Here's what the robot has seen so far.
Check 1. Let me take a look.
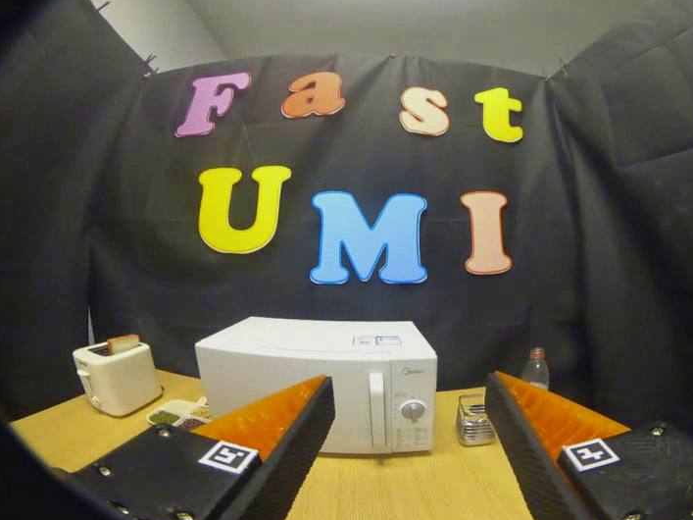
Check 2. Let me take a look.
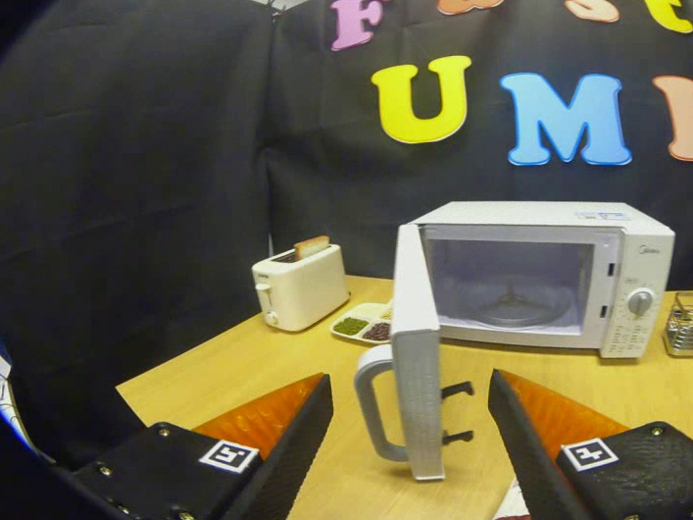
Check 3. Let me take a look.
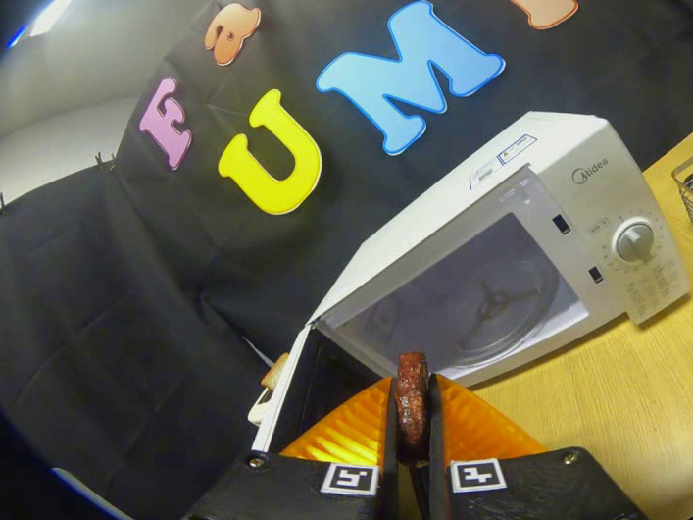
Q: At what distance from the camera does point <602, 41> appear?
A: approx. 34.2 cm
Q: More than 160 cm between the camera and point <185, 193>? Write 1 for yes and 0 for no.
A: 0
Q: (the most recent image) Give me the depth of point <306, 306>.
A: approx. 95.1 cm
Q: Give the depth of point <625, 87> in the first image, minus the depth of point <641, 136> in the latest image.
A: 8.9 cm
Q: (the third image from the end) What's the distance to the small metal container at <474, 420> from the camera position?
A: approx. 47.2 cm
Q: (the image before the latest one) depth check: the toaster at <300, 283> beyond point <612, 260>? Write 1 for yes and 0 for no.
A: 1
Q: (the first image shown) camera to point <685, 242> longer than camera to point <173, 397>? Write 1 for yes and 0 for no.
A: 0
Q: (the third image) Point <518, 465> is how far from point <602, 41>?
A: approx. 79.6 cm
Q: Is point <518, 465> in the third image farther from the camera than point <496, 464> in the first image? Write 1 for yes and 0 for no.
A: 0
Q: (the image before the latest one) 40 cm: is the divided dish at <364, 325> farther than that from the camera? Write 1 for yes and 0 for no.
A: 1
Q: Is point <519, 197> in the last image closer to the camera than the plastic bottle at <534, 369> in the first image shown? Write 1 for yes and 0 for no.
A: 1
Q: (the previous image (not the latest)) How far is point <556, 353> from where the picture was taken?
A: approx. 41.2 cm
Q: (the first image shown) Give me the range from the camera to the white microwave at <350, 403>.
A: approx. 45.6 cm
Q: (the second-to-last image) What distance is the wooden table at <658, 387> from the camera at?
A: approx. 25.1 cm
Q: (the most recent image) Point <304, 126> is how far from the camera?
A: approx. 72.2 cm
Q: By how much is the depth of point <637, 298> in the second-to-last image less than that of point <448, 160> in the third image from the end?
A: 67.3 cm
